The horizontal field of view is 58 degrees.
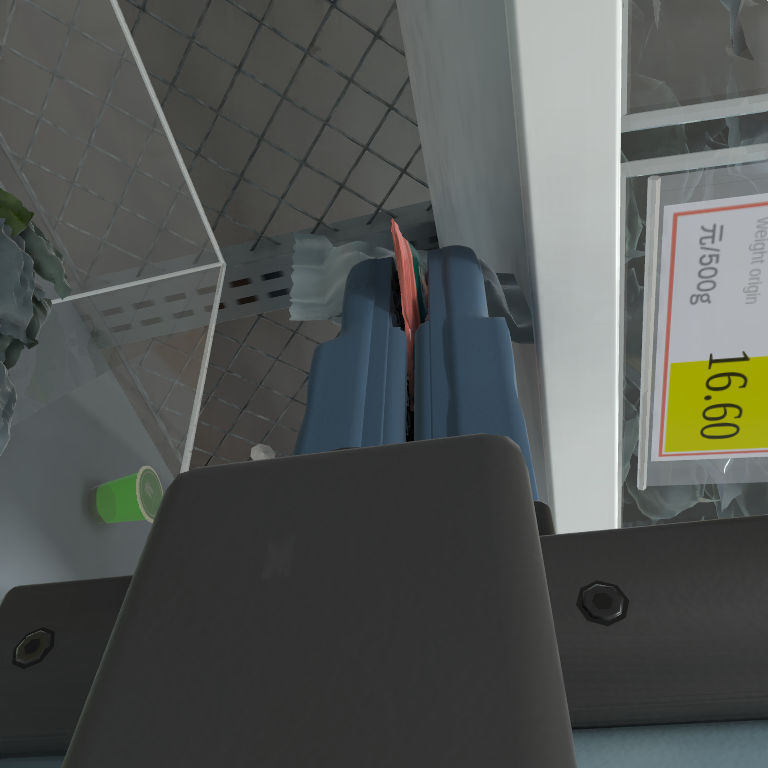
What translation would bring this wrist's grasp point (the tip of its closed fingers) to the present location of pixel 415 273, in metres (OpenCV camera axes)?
(-0.002, -0.005, -0.016)

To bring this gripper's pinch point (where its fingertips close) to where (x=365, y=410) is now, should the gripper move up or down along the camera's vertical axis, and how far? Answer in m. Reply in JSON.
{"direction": "down", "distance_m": 0.022}

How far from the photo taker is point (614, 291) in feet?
0.457

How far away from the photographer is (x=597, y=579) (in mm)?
68

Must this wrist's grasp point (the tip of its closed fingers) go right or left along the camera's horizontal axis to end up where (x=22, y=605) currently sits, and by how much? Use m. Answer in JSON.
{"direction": "left", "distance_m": 0.051}

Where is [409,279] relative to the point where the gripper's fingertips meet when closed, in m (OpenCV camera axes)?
(-0.003, -0.003, -0.022)

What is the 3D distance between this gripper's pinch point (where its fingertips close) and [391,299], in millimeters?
22

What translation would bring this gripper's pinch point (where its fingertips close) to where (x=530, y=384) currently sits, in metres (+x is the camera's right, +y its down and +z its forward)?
(0.034, 0.018, 0.041)

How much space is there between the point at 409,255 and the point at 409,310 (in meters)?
0.015

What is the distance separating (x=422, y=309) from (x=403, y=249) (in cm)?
1.4

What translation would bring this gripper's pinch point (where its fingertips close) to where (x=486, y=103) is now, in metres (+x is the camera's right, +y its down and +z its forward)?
(0.017, -0.052, 0.014)

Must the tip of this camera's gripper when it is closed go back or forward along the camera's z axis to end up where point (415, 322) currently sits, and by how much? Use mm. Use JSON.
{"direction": "back", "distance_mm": 21}

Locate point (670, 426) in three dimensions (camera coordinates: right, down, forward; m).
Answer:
(0.071, 0.010, 0.169)

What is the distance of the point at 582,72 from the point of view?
0.369 ft

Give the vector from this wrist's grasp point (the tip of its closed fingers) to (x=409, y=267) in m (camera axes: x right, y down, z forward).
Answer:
(-0.003, -0.005, -0.019)

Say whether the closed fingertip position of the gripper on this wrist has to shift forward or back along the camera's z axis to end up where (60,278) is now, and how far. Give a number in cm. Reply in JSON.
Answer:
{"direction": "forward", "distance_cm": 26.1}

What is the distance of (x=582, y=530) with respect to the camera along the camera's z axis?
7.33 inches

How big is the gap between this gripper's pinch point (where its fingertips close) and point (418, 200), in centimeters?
61.7

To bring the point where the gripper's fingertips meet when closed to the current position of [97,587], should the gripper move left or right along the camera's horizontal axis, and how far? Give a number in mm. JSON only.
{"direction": "left", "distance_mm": 42}
